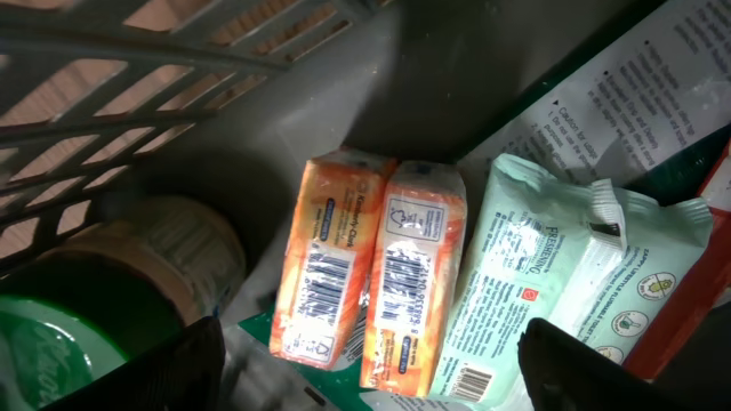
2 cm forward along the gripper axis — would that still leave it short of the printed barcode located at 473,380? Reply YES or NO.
YES

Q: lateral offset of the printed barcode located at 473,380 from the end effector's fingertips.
4.9 cm to the right

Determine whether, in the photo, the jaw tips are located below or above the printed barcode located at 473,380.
above

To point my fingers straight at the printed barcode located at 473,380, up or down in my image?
down

